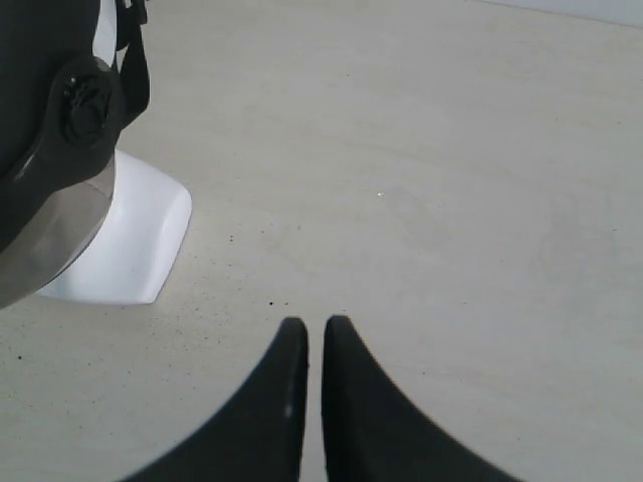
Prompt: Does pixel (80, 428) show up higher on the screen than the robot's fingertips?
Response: No.

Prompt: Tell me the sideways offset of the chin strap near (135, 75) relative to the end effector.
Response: I'd say 10.2 cm left.

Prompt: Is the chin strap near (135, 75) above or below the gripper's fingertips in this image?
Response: The chin strap near (135, 75) appears above the gripper's fingertips in the image.

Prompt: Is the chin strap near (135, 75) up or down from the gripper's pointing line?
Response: You'd move up.

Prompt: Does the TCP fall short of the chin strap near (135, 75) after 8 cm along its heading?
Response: Yes.

